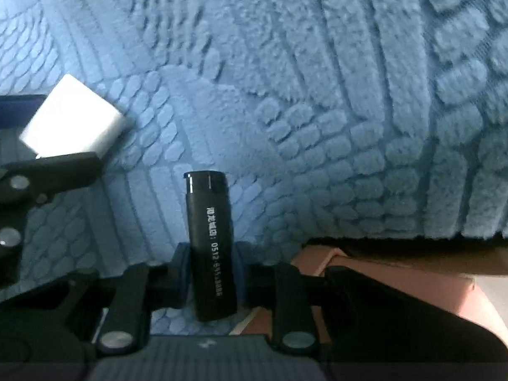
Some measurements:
| the black lighter - width | 17 millimeters |
| the black lighter depth estimate | 116 millimeters |
| straight-line distance the adapter at pixel (74, 122) to the black lighter at pixel (210, 244) | 77 millimeters |
| the adapter distance to camera | 123 millimeters |
